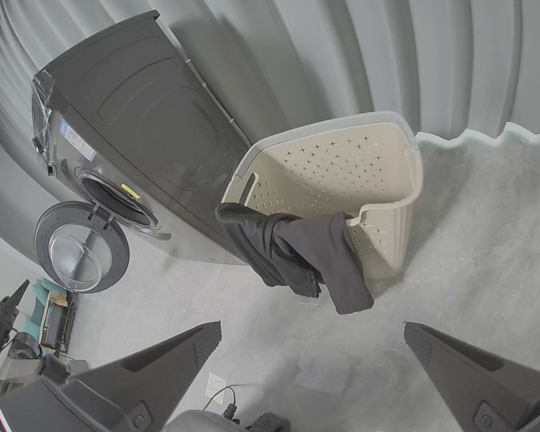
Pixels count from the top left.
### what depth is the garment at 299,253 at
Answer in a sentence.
The garment at 299,253 lies at roughly 34.4 centimeters from the camera.

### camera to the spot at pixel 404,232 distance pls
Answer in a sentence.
The depth of the spot at pixel 404,232 is 27.2 centimeters.

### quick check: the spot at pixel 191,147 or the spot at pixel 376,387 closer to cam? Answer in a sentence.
In the comparison between the spot at pixel 191,147 and the spot at pixel 376,387, the closer to the camera is the spot at pixel 376,387.

